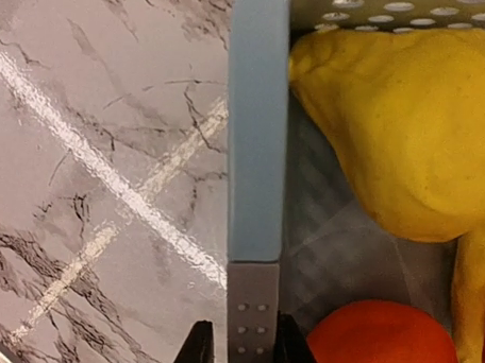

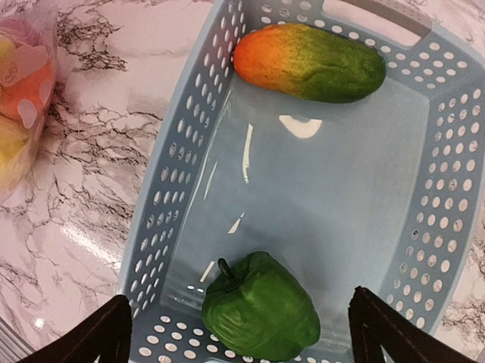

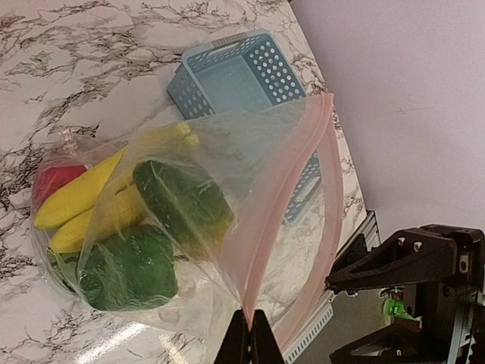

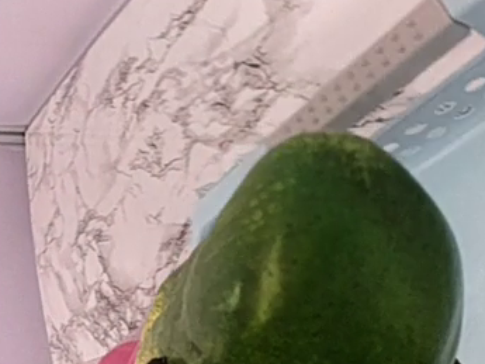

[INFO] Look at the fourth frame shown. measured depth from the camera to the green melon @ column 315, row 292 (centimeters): 6.1
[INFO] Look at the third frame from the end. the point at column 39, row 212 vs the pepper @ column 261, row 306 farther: point at column 39, row 212
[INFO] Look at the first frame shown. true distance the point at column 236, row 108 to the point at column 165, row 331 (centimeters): 15.2
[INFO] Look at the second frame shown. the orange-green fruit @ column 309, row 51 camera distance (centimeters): 16.0
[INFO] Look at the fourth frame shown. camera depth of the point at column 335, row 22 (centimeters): 24.9
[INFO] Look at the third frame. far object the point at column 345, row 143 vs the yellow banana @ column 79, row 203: point at column 345, row 143
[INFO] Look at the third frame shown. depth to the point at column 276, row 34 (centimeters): 55.4
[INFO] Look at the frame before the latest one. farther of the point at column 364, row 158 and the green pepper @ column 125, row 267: point at column 364, row 158
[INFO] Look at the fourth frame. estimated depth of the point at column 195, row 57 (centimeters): 35.5
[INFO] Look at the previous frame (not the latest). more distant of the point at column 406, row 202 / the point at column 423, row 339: point at column 406, row 202
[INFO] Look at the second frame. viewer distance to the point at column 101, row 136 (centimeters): 22.6
